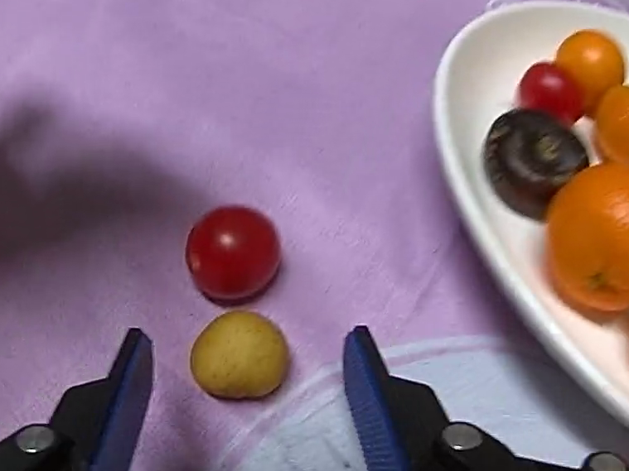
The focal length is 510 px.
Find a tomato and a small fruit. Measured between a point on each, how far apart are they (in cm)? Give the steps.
Tomato: pixel (233, 252), depth: about 14.9 cm
Small fruit: pixel (238, 357), depth: about 13.0 cm
Offset across the image: about 2.6 cm
Depth offset = 14.9 - 13.0 = 1.9 cm
Straight-line distance = sqrt(offset across the image^2 + depth offset^2) = sqrt(2.6^2 + 1.9^2) = 3.2 cm
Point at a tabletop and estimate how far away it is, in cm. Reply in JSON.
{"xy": [109, 85], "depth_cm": 24.3}
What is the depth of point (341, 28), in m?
0.266
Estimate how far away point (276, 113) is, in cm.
22.0
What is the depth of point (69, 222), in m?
0.188
